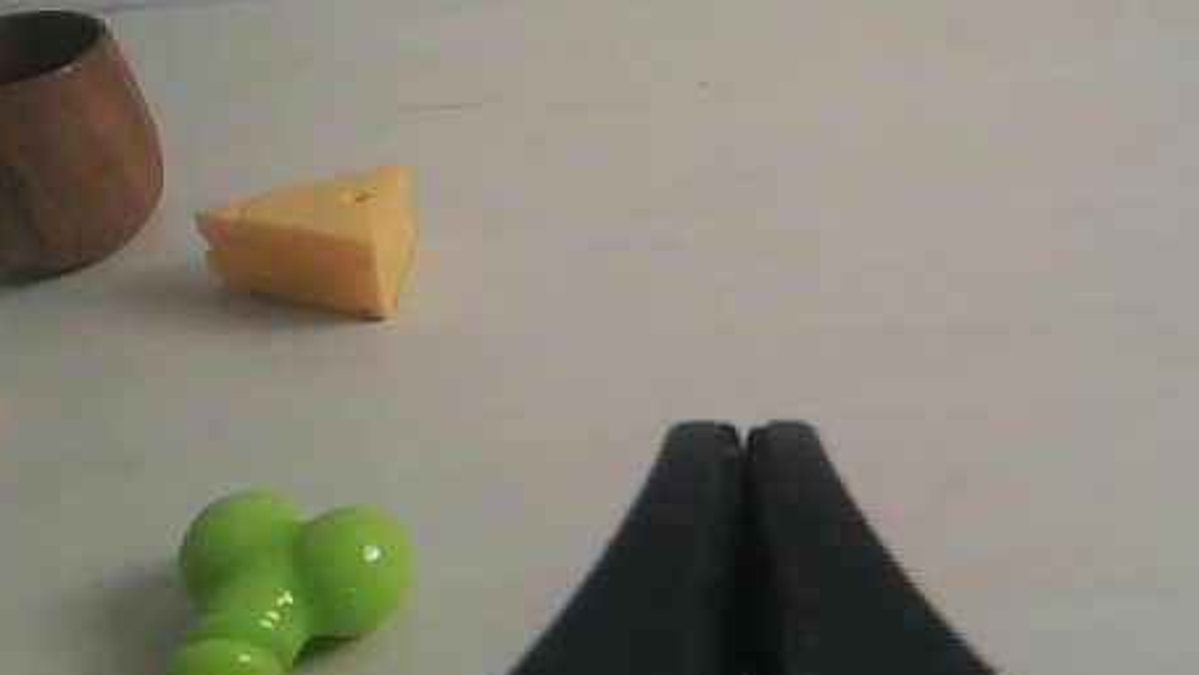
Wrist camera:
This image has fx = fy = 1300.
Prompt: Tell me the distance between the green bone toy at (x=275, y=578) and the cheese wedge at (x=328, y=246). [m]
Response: 0.137

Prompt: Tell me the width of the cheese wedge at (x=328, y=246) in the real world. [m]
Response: 0.042

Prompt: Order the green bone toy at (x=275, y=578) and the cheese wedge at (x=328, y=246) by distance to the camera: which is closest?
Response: green bone toy

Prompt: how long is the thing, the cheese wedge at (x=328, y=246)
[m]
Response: 0.069

